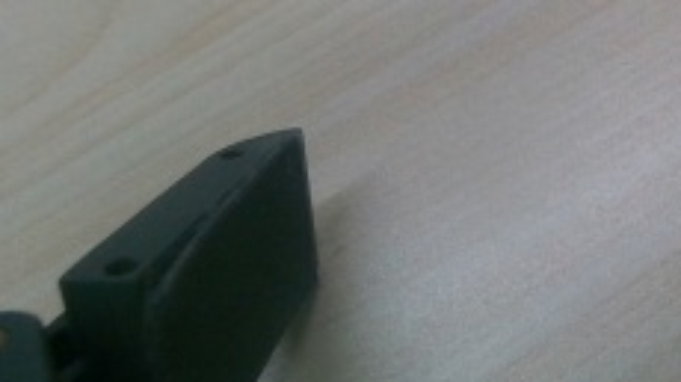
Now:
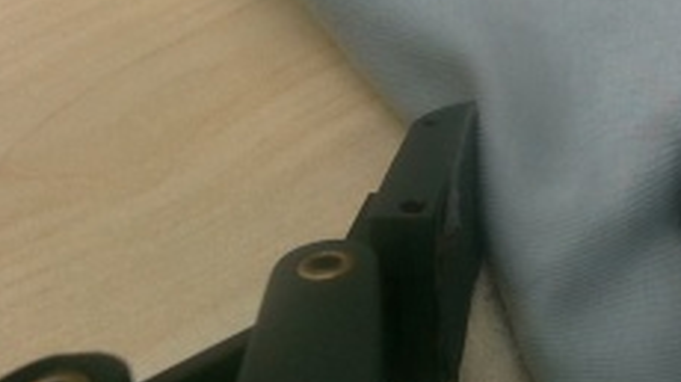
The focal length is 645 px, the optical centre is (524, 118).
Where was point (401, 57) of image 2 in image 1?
out of view
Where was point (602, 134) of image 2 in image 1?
out of view
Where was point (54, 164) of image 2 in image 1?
out of view
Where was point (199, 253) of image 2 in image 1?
out of view
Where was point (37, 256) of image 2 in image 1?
out of view
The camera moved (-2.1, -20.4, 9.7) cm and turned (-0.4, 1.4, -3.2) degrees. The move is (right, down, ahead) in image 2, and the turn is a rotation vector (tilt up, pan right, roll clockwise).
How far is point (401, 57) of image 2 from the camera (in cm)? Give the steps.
Same point in image 1: out of view, so can't triangulate
Depth ≈ 10.2 cm
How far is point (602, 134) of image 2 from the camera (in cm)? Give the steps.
Same point in image 1: out of view, so can't triangulate
Depth ≈ 9.7 cm
